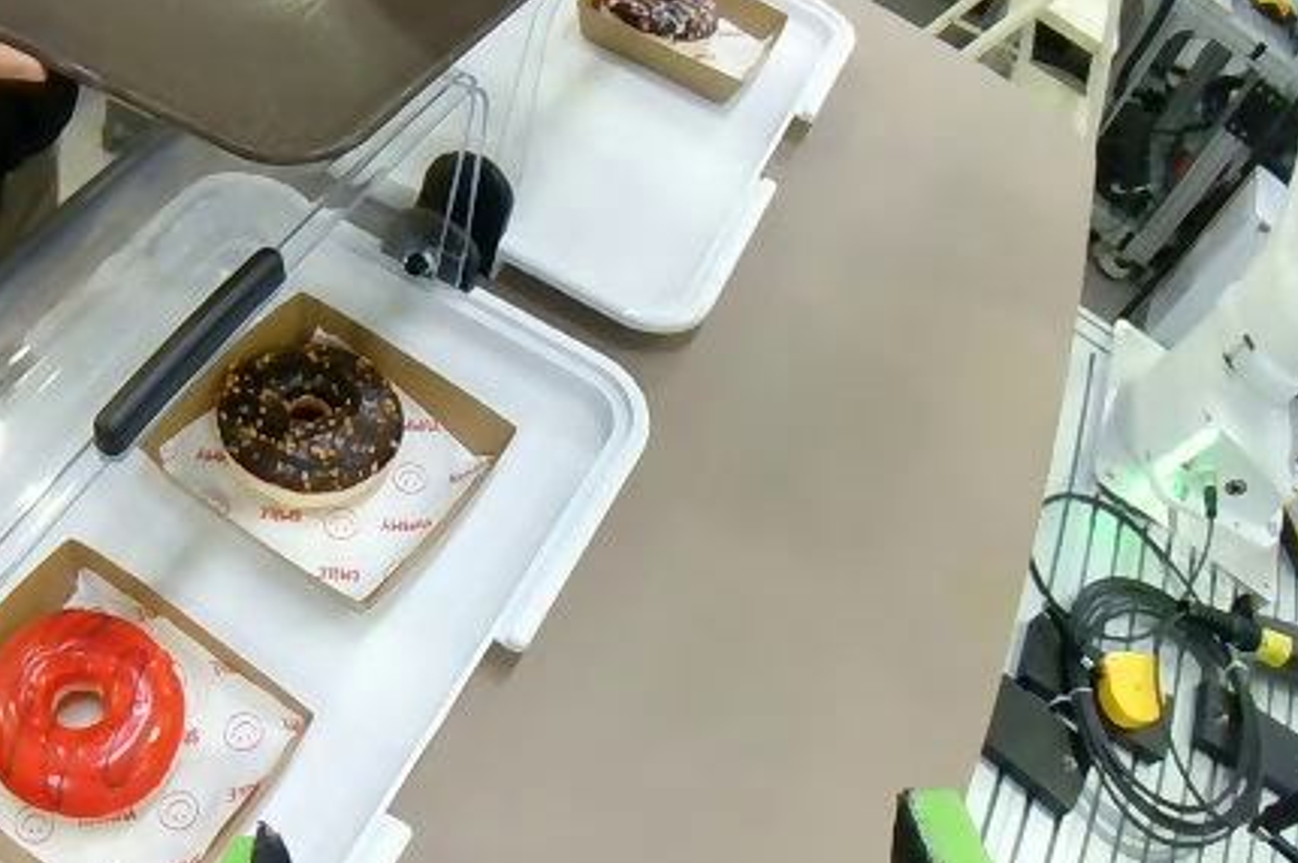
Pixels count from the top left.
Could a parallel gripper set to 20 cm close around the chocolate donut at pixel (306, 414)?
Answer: Yes
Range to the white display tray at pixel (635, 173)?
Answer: 70.7 cm
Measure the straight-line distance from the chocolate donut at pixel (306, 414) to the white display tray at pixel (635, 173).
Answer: 31.5 cm
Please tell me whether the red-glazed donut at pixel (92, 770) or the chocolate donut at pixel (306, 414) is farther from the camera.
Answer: The chocolate donut
